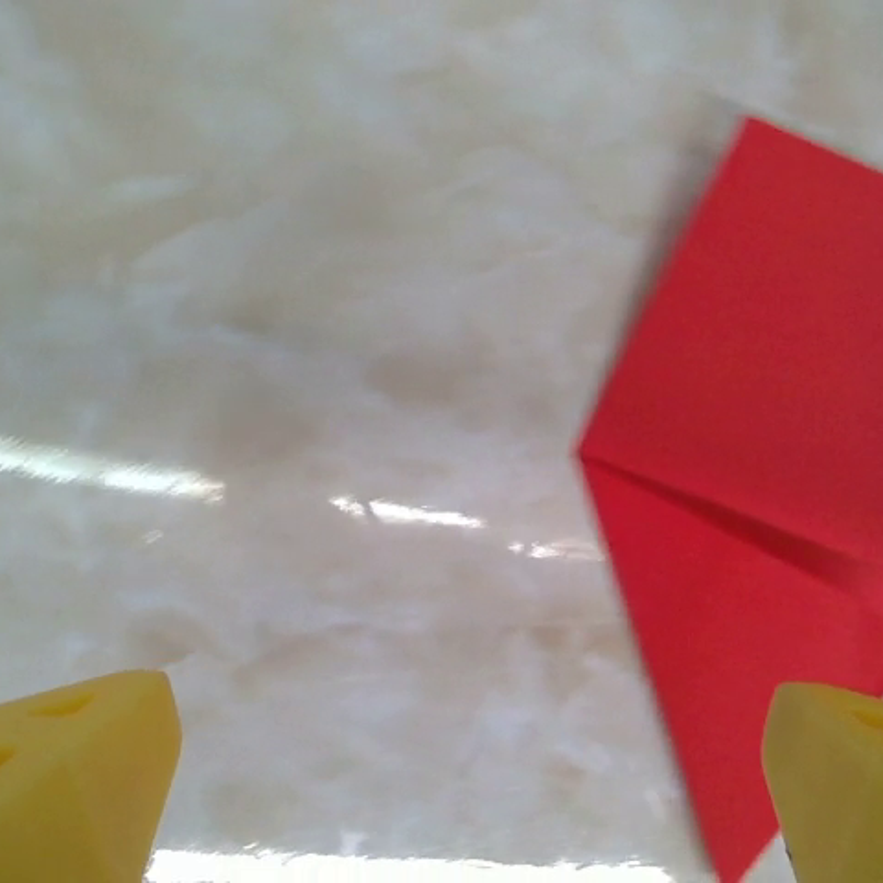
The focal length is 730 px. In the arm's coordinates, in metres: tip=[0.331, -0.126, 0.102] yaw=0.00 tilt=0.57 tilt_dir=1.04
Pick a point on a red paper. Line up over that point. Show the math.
Red paper: pixel (821, 357)
Going straight down, the gripper lands at: (359, 595)
Offset right in the image ≈ 0.135 m
Offset up in the image ≈ 0.066 m
Image right, in the arm's axes = (cos(yaw), sin(yaw)) = (cos(0.00), sin(0.00)) = (1.000, 0.000)
Image up, in the arm's axes = (-sin(yaw), cos(yaw)) = (0.000, 1.000)
Move = offset right · image right + offset up · image up = 0.135 · (1.000, 0.000) + 0.066 · (0.000, 1.000) = (0.135, 0.066) m
Goal = tip + move = (0.331, -0.126) + (0.135, 0.066) = (0.466, -0.060) m
Length of the move = √(0.135² + 0.066²) = 0.150 m
Already lined up (within 0.02 m)? 0.150 ≥ 0.02, so no
